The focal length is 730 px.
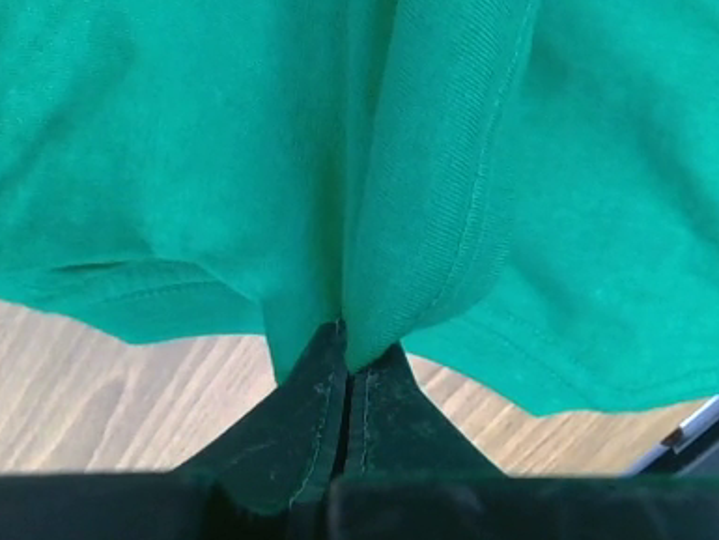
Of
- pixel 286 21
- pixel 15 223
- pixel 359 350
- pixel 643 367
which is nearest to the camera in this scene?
pixel 359 350

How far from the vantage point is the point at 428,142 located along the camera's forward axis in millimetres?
125

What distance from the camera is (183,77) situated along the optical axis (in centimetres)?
17.6

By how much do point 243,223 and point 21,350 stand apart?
83 millimetres

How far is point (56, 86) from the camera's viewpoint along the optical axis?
6.92 inches

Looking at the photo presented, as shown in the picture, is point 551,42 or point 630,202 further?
point 630,202

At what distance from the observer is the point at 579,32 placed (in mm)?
173

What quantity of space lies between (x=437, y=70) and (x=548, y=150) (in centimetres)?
7.6

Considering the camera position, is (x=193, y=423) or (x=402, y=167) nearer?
(x=402, y=167)

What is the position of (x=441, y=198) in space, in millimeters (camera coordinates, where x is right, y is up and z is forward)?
(14, 12, 126)

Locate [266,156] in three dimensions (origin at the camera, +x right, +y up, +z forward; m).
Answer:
(-0.023, 0.028, 0.181)

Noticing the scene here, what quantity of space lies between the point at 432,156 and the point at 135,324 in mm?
119

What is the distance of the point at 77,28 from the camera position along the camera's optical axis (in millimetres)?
169

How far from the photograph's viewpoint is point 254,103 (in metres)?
0.177

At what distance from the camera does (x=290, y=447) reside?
3.31 inches

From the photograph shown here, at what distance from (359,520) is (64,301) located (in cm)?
18.9

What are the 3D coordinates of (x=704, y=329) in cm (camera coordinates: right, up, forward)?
(10.8, -1.9, 22.3)

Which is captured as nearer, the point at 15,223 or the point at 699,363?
the point at 15,223

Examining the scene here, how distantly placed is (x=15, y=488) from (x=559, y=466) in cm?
25.6

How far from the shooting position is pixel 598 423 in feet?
0.834

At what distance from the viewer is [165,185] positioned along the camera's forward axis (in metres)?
0.187

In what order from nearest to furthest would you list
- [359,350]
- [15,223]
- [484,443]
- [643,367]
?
[359,350]
[15,223]
[643,367]
[484,443]
